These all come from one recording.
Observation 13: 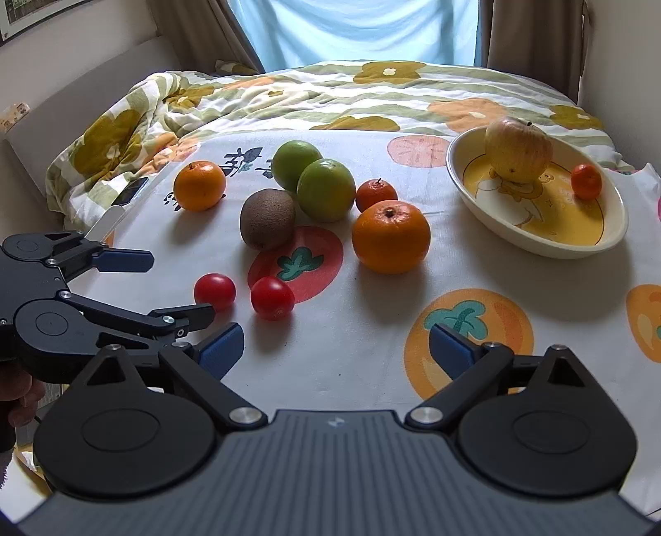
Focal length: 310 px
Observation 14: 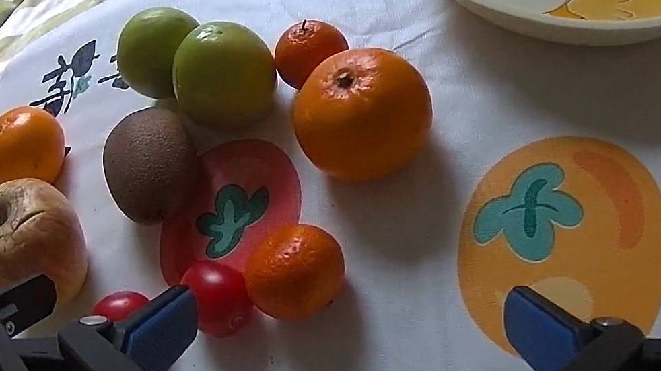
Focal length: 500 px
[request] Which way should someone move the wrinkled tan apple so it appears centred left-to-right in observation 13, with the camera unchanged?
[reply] left
